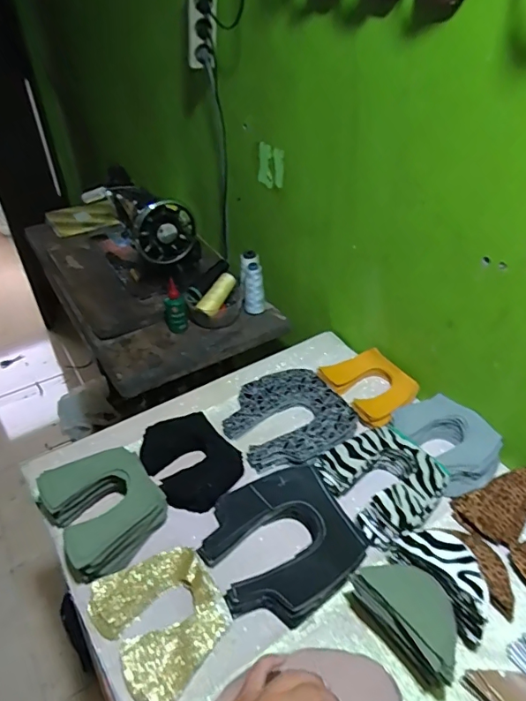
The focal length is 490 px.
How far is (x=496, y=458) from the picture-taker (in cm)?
72.1

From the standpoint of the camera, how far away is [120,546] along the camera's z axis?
623mm

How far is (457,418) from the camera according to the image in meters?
0.760

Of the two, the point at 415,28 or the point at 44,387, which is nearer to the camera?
the point at 415,28

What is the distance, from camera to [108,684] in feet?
1.727

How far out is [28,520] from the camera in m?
1.533

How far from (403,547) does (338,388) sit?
0.339 m

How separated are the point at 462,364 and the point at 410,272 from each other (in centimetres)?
16.1

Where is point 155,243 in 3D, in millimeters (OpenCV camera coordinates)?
(-223, -223, 1026)

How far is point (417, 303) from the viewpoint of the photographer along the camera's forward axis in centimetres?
78.6

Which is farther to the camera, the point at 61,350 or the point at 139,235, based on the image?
the point at 61,350

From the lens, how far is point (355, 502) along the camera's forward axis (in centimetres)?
71.0

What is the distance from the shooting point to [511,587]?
592 mm

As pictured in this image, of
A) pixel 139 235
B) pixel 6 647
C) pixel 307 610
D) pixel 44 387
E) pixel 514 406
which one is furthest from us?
pixel 44 387

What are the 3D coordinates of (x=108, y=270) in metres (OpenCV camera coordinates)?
(-0.374, -0.193, 1.191)

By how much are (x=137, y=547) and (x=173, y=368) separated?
382mm

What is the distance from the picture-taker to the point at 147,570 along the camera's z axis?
0.618 meters

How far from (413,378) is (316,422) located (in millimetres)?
199

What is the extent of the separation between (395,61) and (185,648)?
2.480 ft

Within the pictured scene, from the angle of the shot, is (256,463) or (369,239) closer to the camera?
(256,463)

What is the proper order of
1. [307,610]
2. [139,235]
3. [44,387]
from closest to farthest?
[307,610] → [139,235] → [44,387]

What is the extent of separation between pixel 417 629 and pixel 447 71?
0.618m

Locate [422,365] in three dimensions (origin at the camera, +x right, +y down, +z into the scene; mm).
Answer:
(269, 26, 831)
